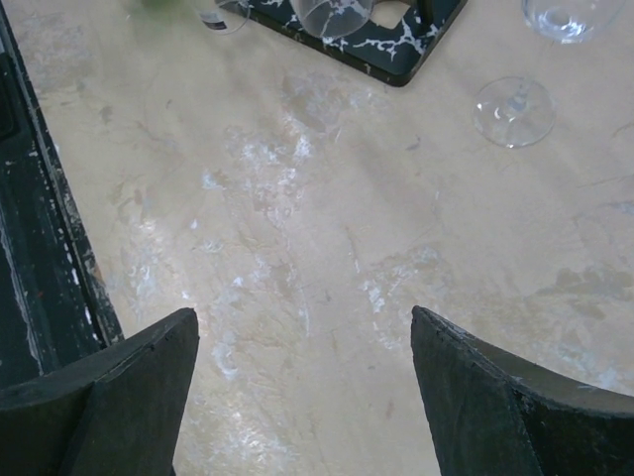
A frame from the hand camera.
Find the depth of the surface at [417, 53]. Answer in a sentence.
The range from the camera to the surface at [417, 53] is 42.4 cm.
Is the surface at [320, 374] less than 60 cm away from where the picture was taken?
yep
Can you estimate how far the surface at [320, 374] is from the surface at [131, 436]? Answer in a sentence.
distance from the surface at [131, 436] to the surface at [320, 374] is roughly 29.3 cm
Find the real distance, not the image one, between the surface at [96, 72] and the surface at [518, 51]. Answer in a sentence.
A string stretched from the surface at [96, 72] to the surface at [518, 51] would measure 47.0 cm.
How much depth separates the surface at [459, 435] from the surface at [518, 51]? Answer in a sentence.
The additional distance from the camera to the surface at [518, 51], beyond the surface at [459, 435], is 32.9 cm.
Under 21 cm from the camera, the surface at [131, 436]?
yep
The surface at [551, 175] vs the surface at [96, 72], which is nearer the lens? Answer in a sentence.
When the surface at [551, 175] and the surface at [96, 72] are compared by distance to the camera, the closer is the surface at [551, 175].
